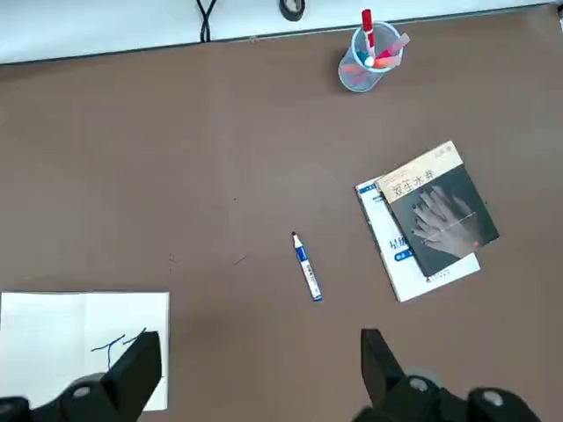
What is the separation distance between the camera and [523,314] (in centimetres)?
67.2

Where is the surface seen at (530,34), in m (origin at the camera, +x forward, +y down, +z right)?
(0.702, -0.369, 0.513)

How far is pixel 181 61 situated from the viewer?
0.65 meters

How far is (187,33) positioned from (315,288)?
545 mm

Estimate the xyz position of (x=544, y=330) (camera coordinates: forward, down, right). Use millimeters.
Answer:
(673, 234, 521)

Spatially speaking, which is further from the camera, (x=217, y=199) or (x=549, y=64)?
(x=549, y=64)

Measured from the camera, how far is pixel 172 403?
62.0 cm

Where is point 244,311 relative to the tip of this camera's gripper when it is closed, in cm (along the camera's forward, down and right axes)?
(48.0, 13.1, -6.3)

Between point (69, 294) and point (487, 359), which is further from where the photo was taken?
point (487, 359)

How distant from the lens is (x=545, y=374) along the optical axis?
0.67 m

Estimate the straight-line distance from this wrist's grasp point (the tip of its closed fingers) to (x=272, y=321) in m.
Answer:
0.51

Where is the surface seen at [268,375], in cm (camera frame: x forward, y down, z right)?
(63.4, 30.5, -2.6)

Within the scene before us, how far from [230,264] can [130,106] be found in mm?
351

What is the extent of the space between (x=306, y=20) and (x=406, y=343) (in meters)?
0.66

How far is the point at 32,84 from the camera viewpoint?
2.060 ft

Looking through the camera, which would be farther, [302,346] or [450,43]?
[450,43]

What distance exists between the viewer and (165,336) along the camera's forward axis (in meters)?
0.62

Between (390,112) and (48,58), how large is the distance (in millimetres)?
657

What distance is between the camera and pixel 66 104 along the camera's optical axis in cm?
63.1

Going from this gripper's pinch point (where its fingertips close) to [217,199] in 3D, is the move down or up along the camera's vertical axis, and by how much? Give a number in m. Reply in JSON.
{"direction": "up", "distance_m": 0.080}

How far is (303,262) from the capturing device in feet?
2.10

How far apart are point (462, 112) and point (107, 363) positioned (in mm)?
830

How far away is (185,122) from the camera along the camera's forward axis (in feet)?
2.11

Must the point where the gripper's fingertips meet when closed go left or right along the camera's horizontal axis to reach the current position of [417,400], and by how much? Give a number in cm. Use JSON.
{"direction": "right", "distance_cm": 4.4}

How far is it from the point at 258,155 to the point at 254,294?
0.26 meters
